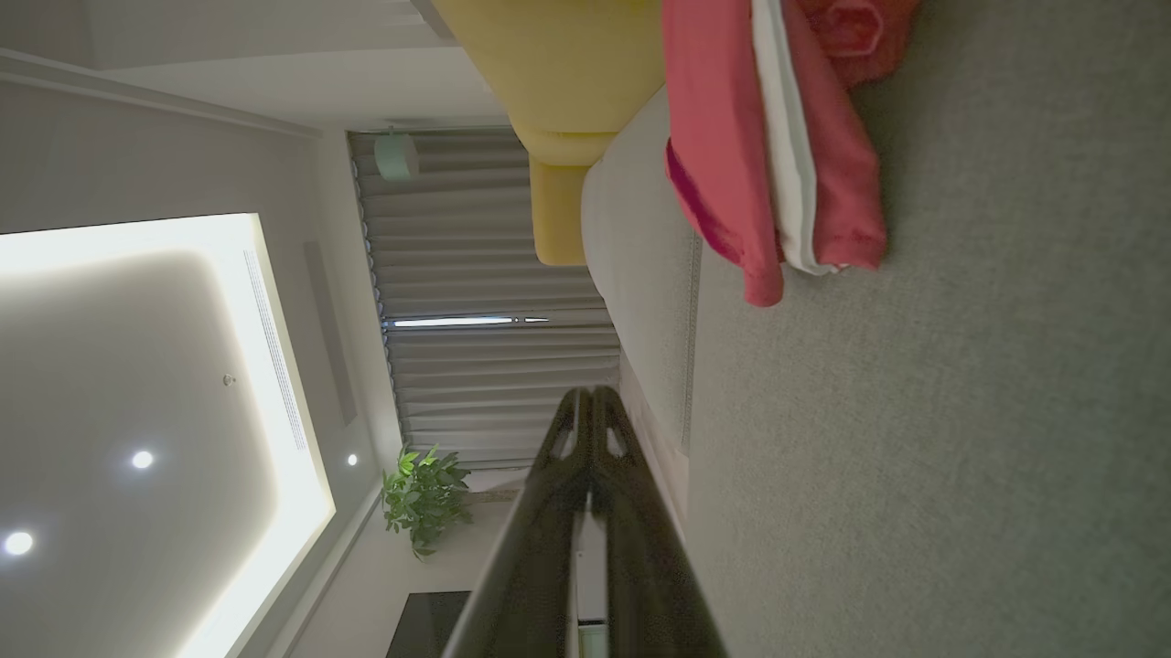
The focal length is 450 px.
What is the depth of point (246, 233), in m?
2.631
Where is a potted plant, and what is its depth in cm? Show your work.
Position in the image: (426, 499)
Edge pixels: (423, 455), (429, 554)
Apparent span = √((429 - 423)² + (554 - 455)²) = 99 px
Real span ≈ 74.9 cm
Depth = focal length × real span / apparent span = 450 × 74.9 / 99 = 340.5 cm
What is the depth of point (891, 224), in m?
0.152
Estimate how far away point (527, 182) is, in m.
3.421
